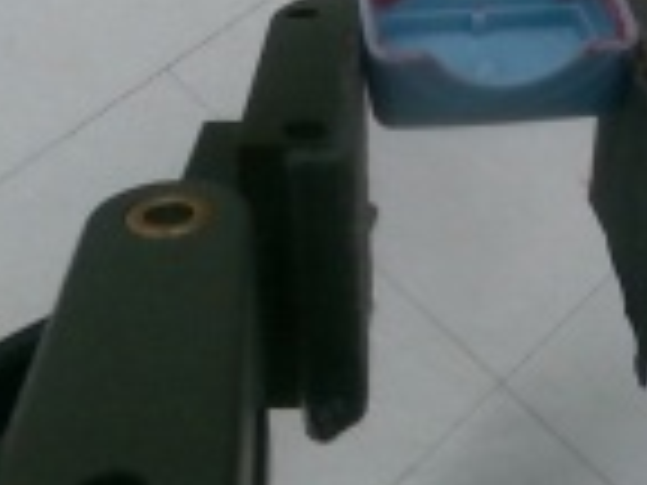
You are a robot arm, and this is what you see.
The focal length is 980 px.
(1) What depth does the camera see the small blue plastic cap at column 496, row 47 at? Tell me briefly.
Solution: Estimated at 8.4 centimetres.
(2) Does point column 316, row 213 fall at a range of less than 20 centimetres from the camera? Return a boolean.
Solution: True
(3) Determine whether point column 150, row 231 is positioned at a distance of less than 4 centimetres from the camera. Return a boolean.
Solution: False
